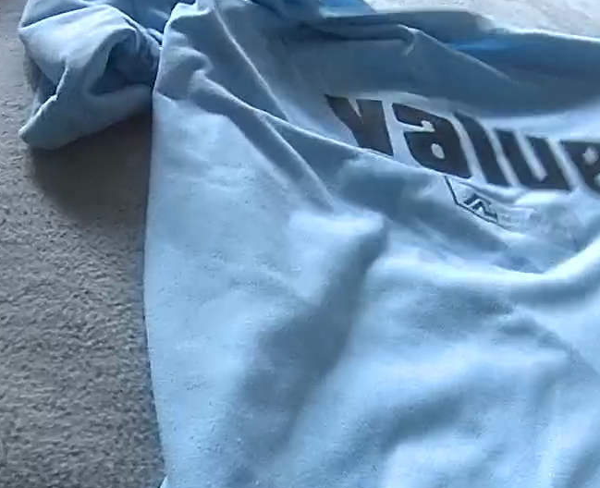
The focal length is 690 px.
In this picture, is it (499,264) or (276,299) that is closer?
(276,299)

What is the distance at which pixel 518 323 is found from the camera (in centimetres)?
23.7

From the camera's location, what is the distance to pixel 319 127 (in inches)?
11.71

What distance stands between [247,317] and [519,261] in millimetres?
130

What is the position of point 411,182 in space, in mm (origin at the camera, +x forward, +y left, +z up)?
(273, -44, 25)

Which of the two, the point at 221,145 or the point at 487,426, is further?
the point at 221,145

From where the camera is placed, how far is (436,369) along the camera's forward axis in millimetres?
206

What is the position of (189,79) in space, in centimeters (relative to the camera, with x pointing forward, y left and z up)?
(26.9, 4.2, 6.7)

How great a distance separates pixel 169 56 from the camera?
27.0cm

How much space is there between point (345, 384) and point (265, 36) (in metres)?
0.208

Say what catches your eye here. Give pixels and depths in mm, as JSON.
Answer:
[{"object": "light blue T-shirt", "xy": [447, 310], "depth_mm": 229}]

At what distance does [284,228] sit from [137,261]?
0.158 feet

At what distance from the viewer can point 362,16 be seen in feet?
1.190

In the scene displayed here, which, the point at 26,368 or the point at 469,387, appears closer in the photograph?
the point at 26,368

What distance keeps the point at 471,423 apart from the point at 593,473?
4.6 cm

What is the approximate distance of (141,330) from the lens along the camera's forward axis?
0.195 metres

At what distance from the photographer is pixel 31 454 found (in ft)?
0.510

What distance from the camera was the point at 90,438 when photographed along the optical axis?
16.5cm
